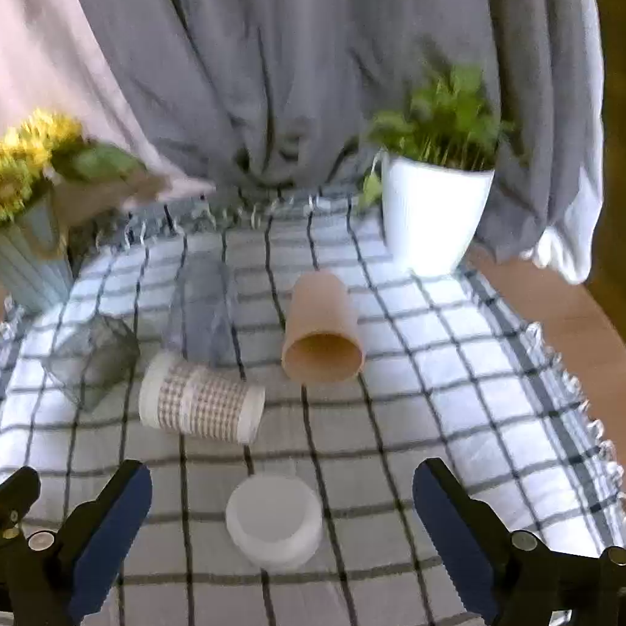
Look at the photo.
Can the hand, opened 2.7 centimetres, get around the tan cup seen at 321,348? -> nope
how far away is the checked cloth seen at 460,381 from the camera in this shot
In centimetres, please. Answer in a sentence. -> Its depth is about 35.0 centimetres.
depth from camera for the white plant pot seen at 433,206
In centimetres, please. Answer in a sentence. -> It's about 37.3 centimetres away.
